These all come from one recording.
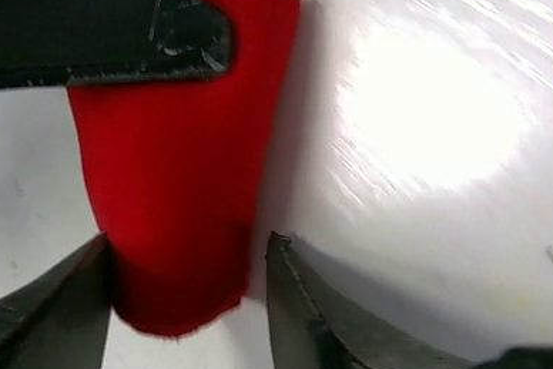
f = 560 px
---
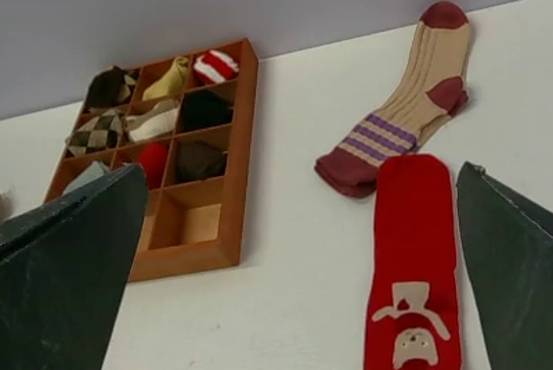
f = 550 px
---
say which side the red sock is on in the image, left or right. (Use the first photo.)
left
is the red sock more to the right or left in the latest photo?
right
